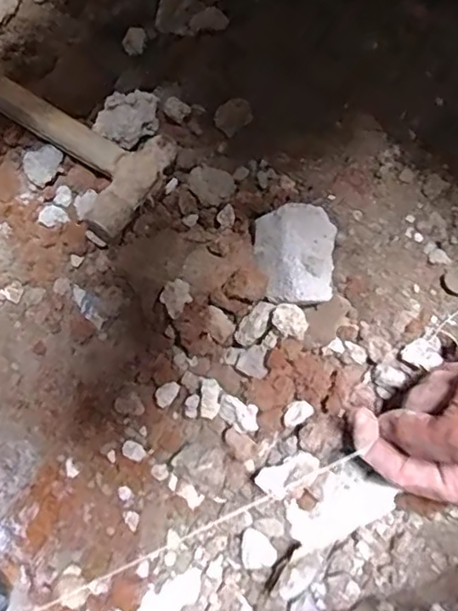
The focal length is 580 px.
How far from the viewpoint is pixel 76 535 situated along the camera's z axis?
0.44 meters

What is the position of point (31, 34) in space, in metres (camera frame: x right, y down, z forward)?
(-0.180, -0.246, 0.486)

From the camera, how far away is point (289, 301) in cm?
41.9

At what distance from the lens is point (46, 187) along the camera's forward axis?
44.6 centimetres

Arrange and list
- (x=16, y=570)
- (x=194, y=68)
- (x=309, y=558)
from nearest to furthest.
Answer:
1. (x=309, y=558)
2. (x=16, y=570)
3. (x=194, y=68)

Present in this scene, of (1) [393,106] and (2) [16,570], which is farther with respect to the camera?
(1) [393,106]

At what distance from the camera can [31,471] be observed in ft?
1.49

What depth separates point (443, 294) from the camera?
0.47 metres

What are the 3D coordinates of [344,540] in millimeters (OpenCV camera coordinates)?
(75, 153, 424)

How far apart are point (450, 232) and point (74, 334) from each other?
31.0cm

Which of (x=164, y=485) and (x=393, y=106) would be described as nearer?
(x=164, y=485)

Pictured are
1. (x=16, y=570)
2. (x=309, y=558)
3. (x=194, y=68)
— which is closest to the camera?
(x=309, y=558)

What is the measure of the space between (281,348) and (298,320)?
0.080 feet

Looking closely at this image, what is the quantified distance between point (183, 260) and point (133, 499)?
169 millimetres

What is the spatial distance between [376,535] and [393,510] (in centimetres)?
2.1

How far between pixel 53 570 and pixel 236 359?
0.20m

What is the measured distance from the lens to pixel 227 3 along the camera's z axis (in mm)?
489

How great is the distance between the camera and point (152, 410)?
42.1 centimetres

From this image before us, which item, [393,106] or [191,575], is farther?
[393,106]

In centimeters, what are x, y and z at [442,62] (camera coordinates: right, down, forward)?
(18.8, -21.4, 50.4)

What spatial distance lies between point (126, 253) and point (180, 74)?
6.66 inches

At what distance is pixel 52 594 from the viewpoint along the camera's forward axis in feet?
1.40

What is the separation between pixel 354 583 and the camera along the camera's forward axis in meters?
0.41
